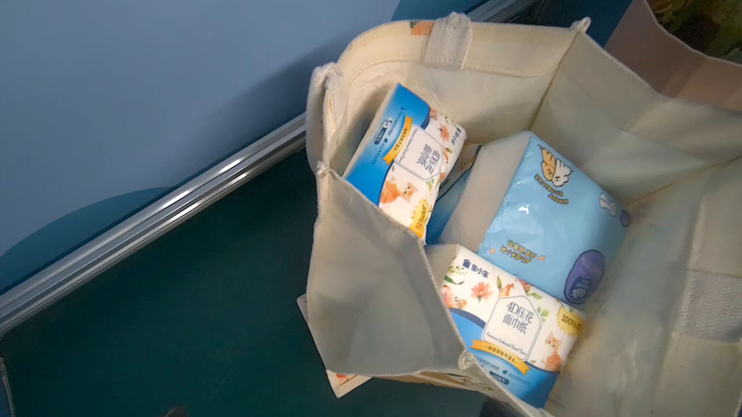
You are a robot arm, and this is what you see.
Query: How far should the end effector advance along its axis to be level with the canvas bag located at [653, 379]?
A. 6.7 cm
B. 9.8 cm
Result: A.
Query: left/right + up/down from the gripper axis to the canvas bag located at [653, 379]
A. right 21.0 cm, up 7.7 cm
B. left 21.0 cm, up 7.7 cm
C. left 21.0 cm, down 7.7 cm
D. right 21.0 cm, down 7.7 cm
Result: D.
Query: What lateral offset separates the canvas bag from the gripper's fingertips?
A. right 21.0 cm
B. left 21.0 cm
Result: A.
